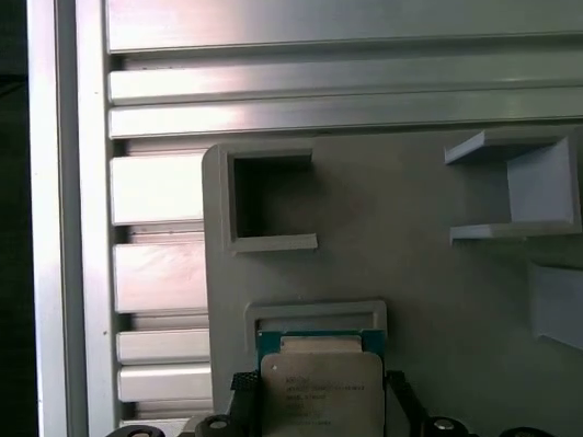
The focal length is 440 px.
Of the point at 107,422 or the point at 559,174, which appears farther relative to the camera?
the point at 107,422

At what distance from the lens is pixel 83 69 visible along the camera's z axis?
0.201m

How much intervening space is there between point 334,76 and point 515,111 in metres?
0.085

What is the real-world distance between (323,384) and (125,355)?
0.098 meters

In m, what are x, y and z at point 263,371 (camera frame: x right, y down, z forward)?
(-0.010, 0.053, 0.150)

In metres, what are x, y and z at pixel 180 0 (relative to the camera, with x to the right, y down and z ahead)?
(-0.052, -0.102, 0.202)

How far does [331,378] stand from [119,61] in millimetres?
170

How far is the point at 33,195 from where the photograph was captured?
0.199 meters

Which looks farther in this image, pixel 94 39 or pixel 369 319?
pixel 94 39

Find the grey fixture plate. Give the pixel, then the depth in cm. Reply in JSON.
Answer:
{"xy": [407, 269], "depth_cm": 19.0}

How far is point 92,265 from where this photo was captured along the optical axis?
0.198m

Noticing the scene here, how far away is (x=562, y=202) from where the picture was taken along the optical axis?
154mm

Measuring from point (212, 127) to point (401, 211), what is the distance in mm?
94

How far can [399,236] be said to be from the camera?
190 mm

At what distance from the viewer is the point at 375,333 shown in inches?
6.39

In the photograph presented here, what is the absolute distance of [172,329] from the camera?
7.78 inches

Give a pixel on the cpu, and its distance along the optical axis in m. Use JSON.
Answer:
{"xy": [321, 405], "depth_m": 0.149}

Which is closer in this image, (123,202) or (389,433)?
(389,433)

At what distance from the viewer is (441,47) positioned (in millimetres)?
202
